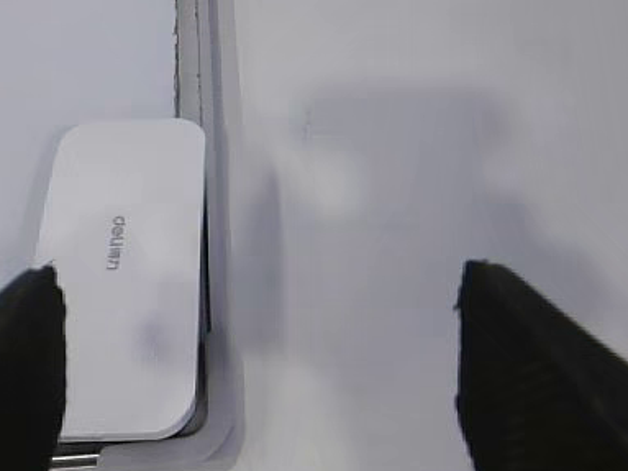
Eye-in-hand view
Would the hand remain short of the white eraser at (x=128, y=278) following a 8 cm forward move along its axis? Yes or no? Yes
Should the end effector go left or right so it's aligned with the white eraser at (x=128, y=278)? Left
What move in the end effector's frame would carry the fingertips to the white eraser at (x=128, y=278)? Left: 4.4 cm, then down: 8.7 cm, then forward: 14.2 cm
